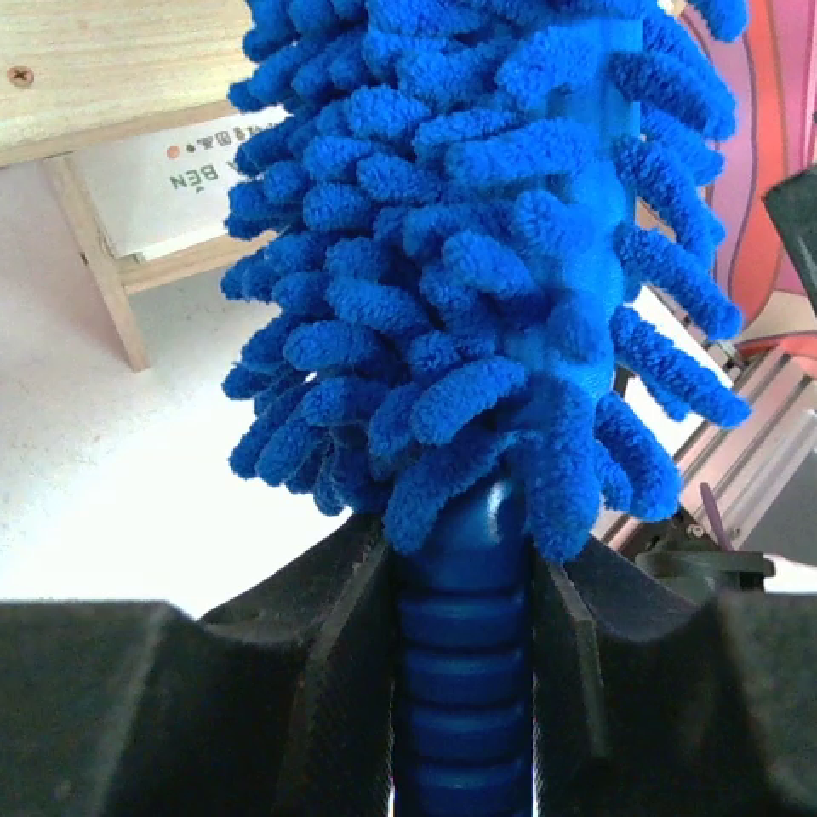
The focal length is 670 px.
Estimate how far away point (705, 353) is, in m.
0.62
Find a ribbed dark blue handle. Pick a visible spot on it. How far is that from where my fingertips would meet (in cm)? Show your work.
Where the fingertips would meet: at (462, 488), depth ~ 14.9 cm
Ribbed dark blue handle: at (460, 681), depth ~ 10.0 cm
Forward = object depth - fingertip depth = 10.0 - 14.9 = -4.9 cm
Right of the fingertips ~ 0.0 cm
Down from the fingertips ~ 2.3 cm
Distance = sqrt(forward**2 + right**2 + down**2) = sqrt((-4.9)**2 + 0.0**2 + 2.3**2) = 5.4 cm
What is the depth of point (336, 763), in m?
0.07
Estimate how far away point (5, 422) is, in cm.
42.7
